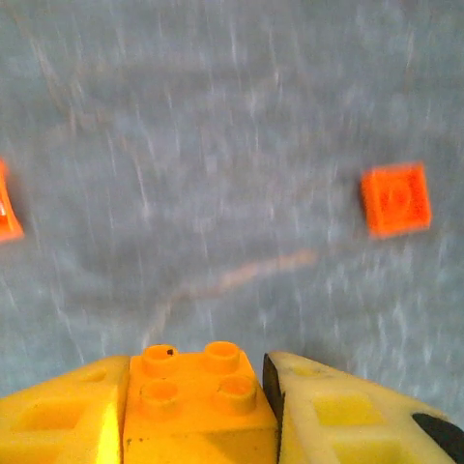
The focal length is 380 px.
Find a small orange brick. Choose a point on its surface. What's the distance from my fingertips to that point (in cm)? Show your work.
Where the fingertips would meet: pixel (204, 373), depth ≈ 9.4 cm
Small orange brick: pixel (394, 190), depth ≈ 20.0 cm
Ahead = object depth - fingertip depth = 20.0 - 9.4 = 10.6 cm
Right of the fingertips ≈ 10.2 cm
Down from the fingertips ≈ -5.7 cm
Distance = sqrt(ahead^2 + right^2 + down^2) = sqrt(10.6^2 + 10.2^2 + (-5.7)^2) = 15.8 cm
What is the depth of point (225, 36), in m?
0.19
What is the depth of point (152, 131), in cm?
18.3
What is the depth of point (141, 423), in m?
0.08
